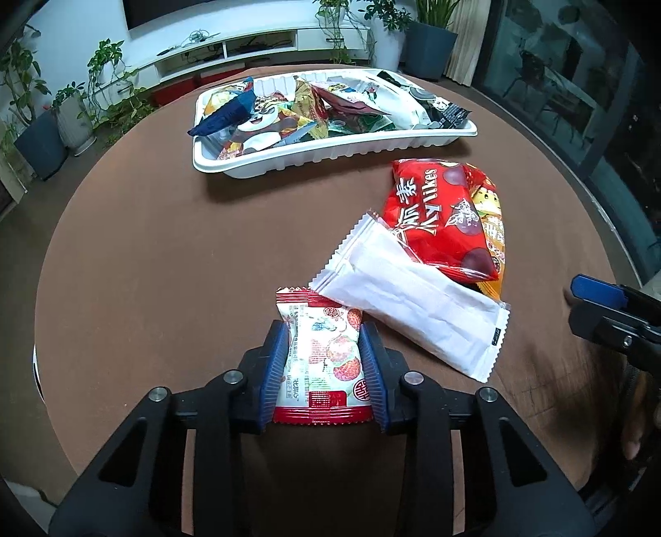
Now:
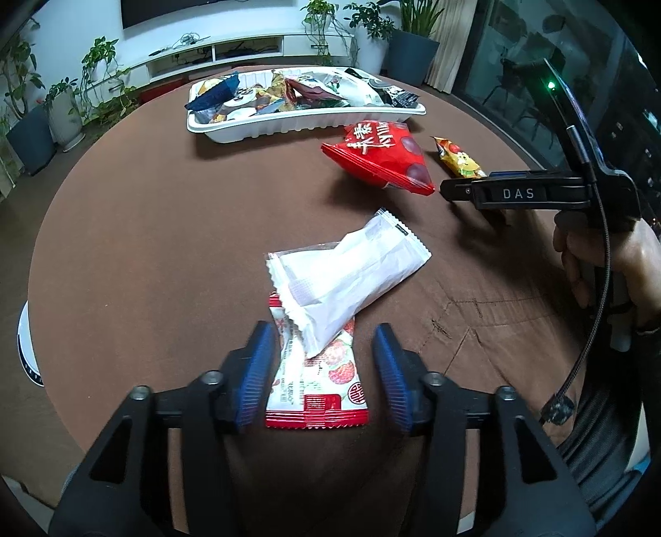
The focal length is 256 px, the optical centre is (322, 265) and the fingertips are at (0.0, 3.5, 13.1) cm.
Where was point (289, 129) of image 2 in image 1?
[323, 157]
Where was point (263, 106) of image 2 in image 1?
[290, 131]
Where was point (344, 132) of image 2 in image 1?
[389, 165]
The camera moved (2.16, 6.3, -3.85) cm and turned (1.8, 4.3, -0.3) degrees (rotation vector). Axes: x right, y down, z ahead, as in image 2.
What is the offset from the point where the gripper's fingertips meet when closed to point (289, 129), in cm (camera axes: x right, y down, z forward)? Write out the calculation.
In image 1: (323, 157)
Lens distortion: too large to triangulate
Depth by eye ≈ 25.1 cm
Right of the camera ≈ -3.7 cm
Down from the camera ≈ -14.9 cm
Offset = (right, down, depth) − fingertips = (-3.7, -14.9, 25.1) − (0.0, 3.5, 13.1) = (-3.7, -18.4, 12.0) cm
Would the fingertips close on that exact spot? no
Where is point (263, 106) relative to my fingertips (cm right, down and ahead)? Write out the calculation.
In image 1: (290, 131)
Lens distortion: too large to triangulate
Depth by eye ≈ 22.2 cm
Right of the camera ≈ -6.1 cm
Down from the camera ≈ -16.3 cm
Offset = (right, down, depth) − fingertips = (-6.1, -16.3, 22.2) − (0.0, 3.5, 13.1) = (-6.1, -19.8, 9.1) cm
Would the fingertips close on that exact spot? no
